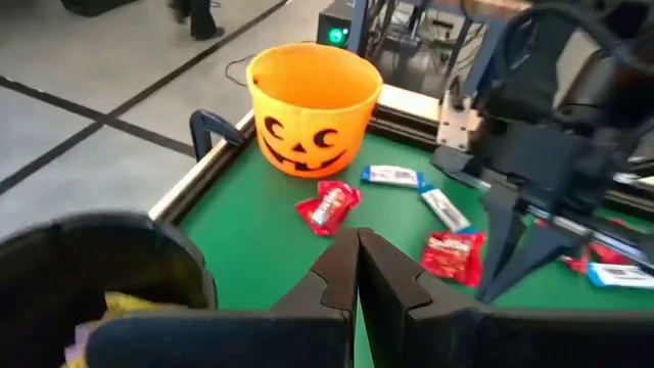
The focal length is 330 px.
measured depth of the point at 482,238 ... 0.42 m
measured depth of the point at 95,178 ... 1.54 m
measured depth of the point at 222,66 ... 2.37 m
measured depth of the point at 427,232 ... 0.44 m
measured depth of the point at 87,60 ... 2.24 m
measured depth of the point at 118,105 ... 1.94 m
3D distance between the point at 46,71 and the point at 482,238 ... 2.74 m
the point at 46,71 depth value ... 2.10 m
